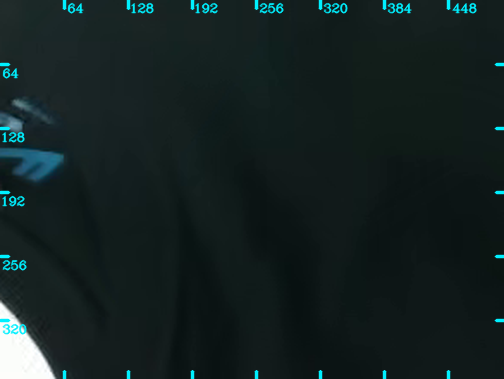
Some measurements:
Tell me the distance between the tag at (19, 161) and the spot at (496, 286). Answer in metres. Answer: Estimated: 0.172 m.
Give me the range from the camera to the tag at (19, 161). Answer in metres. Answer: Its depth is about 0.350 m.
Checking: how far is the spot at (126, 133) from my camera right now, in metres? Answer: It's roughly 0.322 m from the lens.
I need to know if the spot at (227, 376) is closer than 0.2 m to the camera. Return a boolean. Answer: False
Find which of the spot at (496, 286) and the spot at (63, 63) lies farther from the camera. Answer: That's the spot at (63, 63).
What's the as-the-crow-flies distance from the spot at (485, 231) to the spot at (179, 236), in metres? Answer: approx 0.096 m
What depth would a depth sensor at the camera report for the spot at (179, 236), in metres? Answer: I'd estimate 0.306 m.
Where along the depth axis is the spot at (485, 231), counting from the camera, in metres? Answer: I'd say 0.248 m.
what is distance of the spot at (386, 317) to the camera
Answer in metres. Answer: Roughly 0.264 m.
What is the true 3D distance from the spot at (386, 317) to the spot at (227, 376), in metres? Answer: Best guess: 0.053 m.
